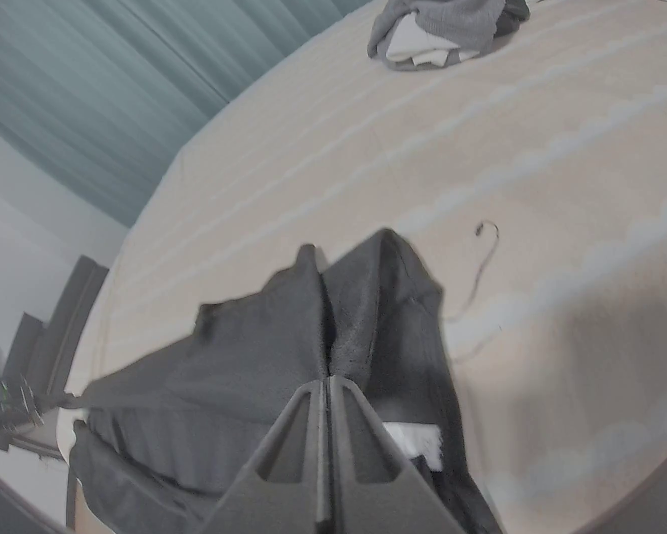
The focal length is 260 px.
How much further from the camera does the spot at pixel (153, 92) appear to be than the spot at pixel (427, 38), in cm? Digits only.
90.0

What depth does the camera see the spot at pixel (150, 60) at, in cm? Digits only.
95.5

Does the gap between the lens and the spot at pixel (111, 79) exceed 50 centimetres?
Yes.

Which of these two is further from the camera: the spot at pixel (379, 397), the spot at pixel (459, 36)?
spot at pixel (459, 36)

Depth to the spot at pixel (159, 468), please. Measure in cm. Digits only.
18.0

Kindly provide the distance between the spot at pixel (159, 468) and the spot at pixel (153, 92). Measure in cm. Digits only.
175.7

